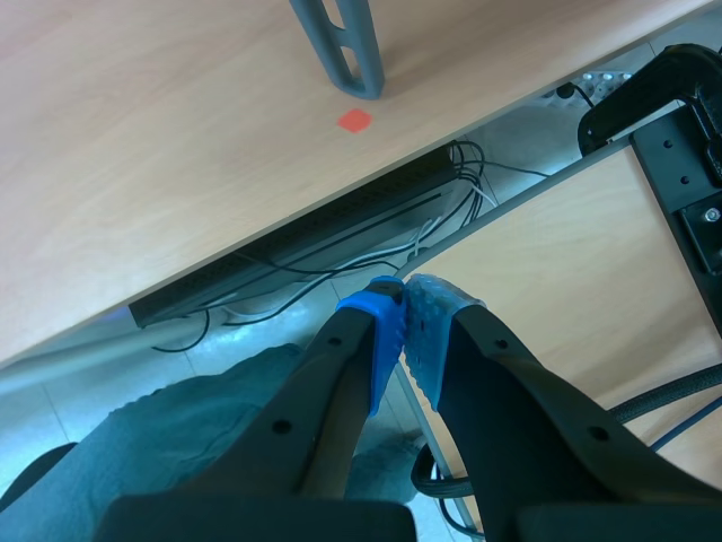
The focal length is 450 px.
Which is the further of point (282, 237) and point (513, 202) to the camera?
point (282, 237)

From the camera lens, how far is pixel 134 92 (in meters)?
0.413

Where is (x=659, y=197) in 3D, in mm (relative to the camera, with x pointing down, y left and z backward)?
(-64, -225, -336)

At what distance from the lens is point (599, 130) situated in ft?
1.466

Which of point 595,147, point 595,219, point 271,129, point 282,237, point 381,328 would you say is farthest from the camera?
point 282,237

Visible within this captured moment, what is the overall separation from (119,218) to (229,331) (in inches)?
32.20

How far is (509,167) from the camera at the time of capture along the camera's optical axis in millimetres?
968

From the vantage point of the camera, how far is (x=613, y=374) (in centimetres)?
35.5

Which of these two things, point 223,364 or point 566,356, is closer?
point 566,356

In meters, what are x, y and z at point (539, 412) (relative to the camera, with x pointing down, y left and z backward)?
(0.022, -0.028, -0.072)

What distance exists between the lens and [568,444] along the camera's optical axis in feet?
0.211

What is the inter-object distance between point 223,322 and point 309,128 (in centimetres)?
91.7

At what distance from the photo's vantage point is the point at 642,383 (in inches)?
13.91

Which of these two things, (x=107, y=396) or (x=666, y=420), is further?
(x=107, y=396)

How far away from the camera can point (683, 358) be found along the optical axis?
347mm

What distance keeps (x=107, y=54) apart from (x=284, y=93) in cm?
17.9

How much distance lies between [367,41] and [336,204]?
0.892 feet

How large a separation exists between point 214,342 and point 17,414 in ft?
2.221

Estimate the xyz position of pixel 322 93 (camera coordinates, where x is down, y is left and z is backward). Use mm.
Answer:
(-164, 38, -388)

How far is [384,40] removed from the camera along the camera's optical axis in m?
0.375

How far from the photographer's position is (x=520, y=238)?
1.168 feet

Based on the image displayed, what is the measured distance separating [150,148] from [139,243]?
0.090 meters

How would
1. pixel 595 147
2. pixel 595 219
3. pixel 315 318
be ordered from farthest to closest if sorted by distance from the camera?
pixel 315 318 → pixel 595 147 → pixel 595 219
